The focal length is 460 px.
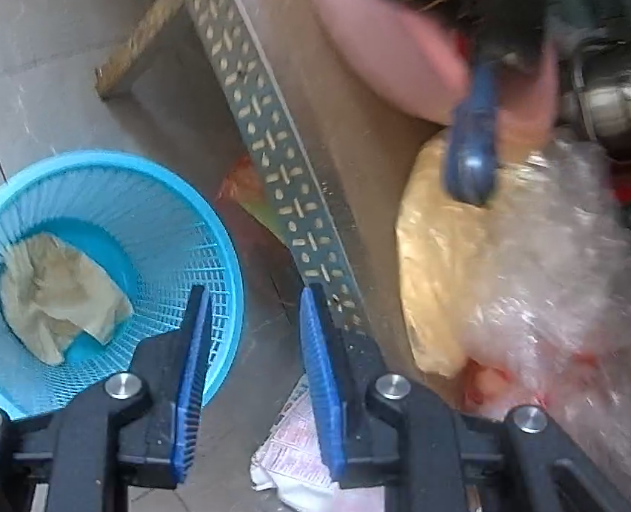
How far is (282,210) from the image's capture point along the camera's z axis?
31.1 centimetres

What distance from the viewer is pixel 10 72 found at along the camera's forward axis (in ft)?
1.44

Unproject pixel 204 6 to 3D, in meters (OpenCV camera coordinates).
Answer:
(-0.072, -0.168, 0.266)

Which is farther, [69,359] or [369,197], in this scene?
[69,359]

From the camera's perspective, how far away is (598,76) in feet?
1.39

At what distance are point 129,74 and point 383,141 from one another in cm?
32.7

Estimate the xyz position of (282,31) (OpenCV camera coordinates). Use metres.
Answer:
(-0.019, -0.144, 0.267)

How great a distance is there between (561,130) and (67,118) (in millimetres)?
547

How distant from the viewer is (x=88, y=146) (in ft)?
1.68

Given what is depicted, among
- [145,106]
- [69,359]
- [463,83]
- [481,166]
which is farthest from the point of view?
[145,106]

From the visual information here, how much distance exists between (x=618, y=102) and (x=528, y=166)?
25.2cm

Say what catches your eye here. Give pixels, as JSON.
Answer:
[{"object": "blue basket", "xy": [43, 205]}]

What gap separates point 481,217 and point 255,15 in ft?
0.67

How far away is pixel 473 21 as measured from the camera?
0.672 feet

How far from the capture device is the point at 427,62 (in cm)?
24.2

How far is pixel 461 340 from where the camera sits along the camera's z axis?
0.31 m

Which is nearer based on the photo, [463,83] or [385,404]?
[385,404]

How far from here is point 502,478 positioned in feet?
0.23
